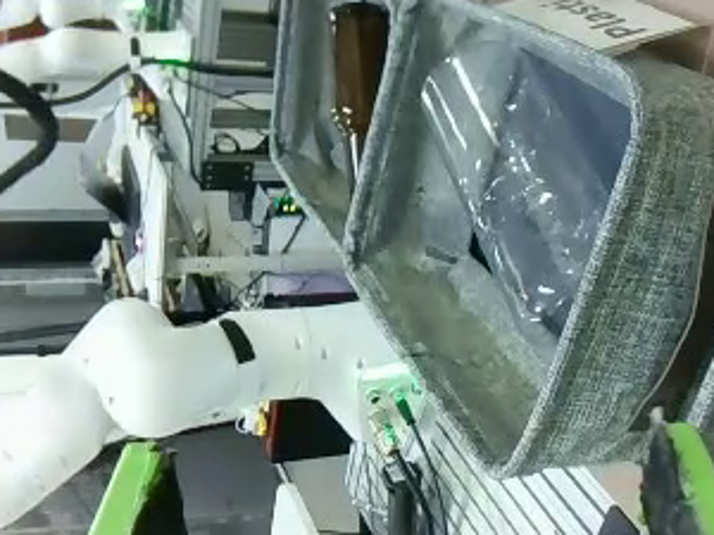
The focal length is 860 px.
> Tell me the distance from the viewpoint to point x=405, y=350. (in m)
0.549 m
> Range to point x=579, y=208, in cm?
51.7 cm
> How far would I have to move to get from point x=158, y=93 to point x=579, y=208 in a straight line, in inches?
81.9 in
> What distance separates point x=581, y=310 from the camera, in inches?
15.2 in
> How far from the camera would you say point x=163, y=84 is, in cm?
237.0 cm
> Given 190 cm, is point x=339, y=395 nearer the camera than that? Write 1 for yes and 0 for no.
1
